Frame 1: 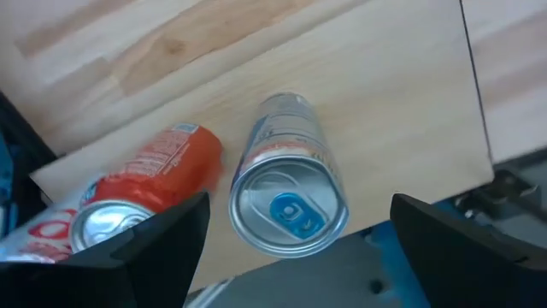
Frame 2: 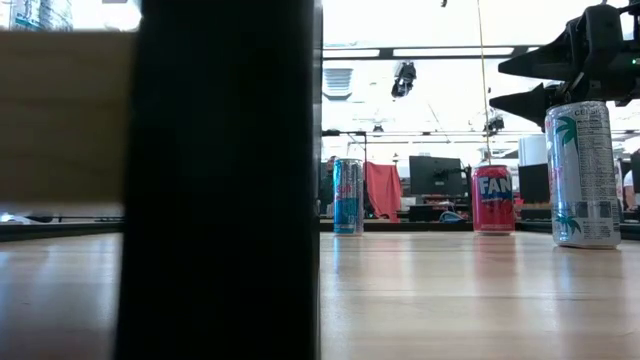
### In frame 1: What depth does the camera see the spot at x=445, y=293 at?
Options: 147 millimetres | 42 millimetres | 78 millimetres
78 millimetres

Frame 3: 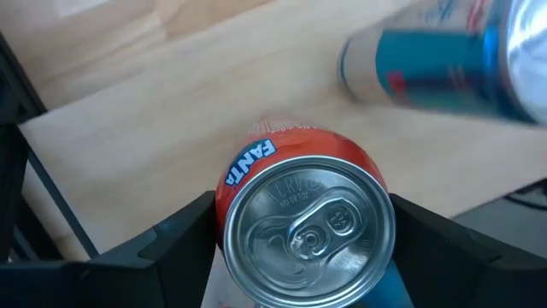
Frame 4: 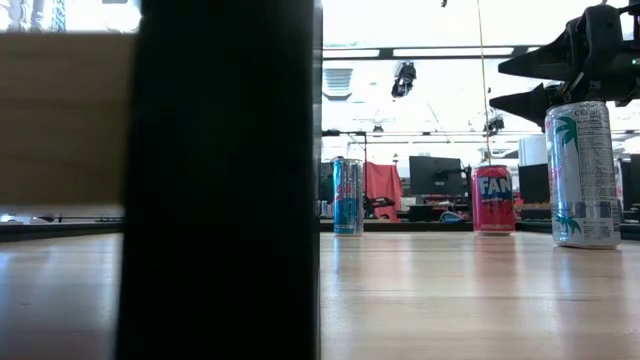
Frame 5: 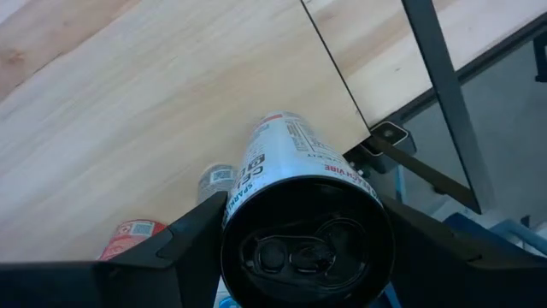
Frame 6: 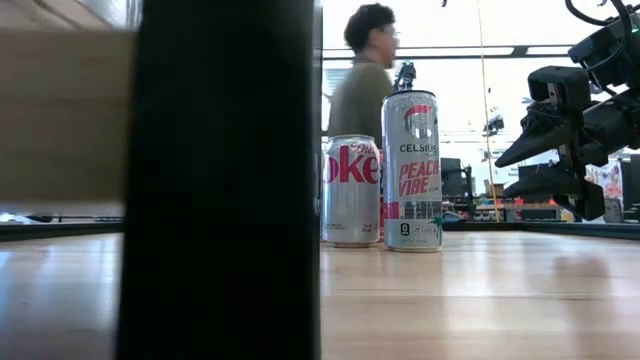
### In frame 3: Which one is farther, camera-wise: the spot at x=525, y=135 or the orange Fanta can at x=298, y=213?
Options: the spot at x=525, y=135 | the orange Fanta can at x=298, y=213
the spot at x=525, y=135

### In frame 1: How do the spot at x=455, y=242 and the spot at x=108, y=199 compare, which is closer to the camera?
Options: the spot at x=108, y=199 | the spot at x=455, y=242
the spot at x=455, y=242

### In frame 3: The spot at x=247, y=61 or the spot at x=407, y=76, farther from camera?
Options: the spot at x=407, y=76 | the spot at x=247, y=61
the spot at x=247, y=61

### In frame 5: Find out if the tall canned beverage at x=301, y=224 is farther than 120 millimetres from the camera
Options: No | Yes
No

